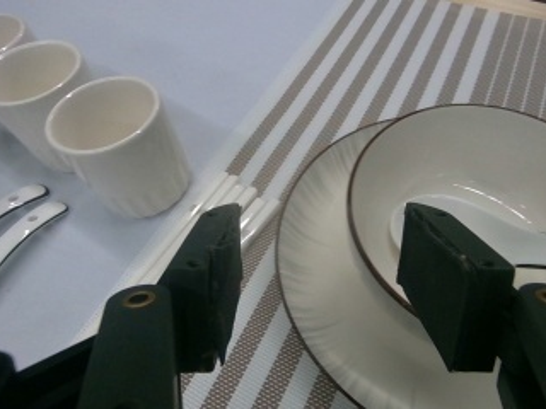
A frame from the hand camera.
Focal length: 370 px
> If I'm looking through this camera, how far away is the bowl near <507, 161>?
17.9 cm
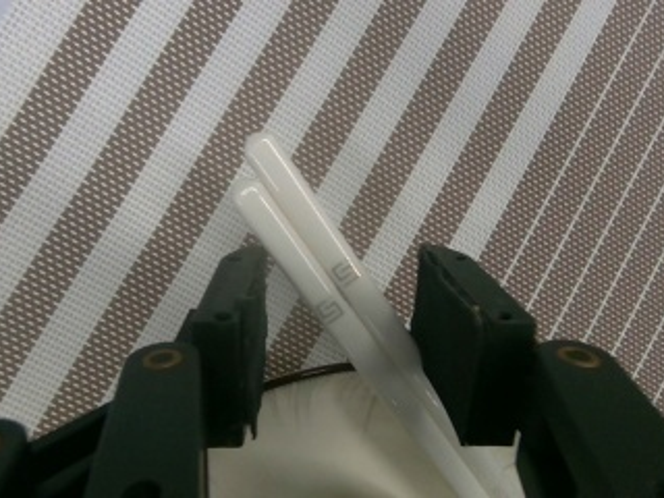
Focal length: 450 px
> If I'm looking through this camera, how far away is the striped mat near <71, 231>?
11.7 cm
